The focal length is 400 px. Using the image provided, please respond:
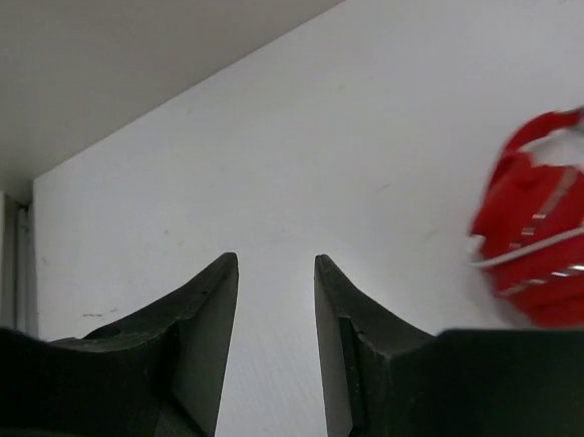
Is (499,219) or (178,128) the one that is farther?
(178,128)

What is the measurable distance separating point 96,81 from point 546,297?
52.7 cm

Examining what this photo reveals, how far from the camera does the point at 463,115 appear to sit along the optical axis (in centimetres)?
39.1

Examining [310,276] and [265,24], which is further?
[265,24]

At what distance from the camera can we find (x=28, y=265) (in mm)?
467

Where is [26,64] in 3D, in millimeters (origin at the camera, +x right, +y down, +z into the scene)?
(-309, -180, 449)

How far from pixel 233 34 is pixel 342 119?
0.701 ft

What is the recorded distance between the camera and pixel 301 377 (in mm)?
306

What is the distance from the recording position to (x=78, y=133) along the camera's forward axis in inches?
20.94

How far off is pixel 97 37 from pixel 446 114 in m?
0.408

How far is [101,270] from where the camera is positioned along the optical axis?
0.422 metres

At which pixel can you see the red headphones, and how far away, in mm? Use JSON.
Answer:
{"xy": [542, 227], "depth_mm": 239}

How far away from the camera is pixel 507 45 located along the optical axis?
16.71 inches

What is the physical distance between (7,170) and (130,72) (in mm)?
219

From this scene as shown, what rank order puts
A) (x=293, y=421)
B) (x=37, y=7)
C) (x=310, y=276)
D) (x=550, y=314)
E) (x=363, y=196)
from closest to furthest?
(x=550, y=314) < (x=293, y=421) < (x=310, y=276) < (x=363, y=196) < (x=37, y=7)

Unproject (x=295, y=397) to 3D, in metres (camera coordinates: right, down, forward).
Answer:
(0.003, 0.136, 0.299)

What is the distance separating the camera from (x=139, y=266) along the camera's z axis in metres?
0.410

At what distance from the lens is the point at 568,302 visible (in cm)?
22.8
